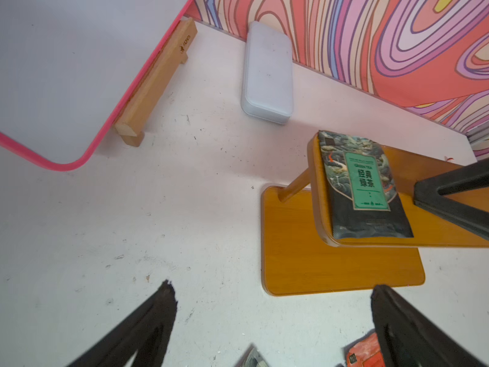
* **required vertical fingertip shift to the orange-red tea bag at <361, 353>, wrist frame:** Down by 9 in.
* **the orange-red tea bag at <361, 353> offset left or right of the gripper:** Right by 5 in.
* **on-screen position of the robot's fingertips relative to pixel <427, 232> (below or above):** Below.
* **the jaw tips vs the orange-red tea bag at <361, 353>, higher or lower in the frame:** Higher.
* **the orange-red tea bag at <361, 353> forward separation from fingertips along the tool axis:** 3 in.
